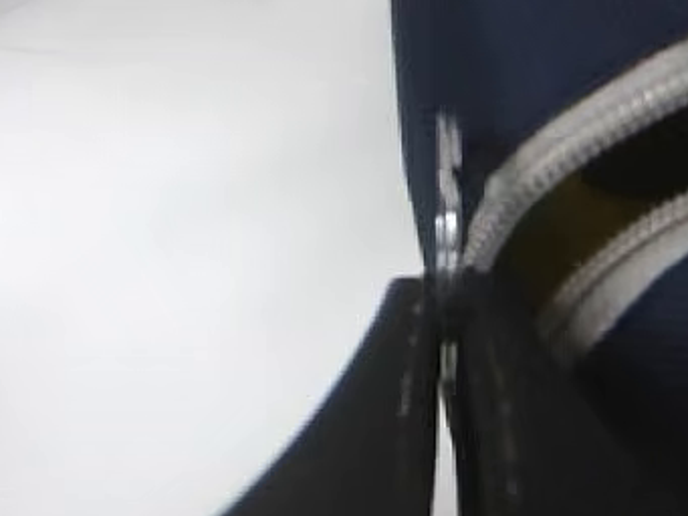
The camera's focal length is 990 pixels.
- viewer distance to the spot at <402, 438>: 8 cm
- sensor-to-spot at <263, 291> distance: 39 cm
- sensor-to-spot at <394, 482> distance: 8 cm
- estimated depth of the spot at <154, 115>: 45 cm
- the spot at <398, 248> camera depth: 38 cm
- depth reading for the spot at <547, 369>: 9 cm
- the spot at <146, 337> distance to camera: 39 cm
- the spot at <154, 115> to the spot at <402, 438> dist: 39 cm
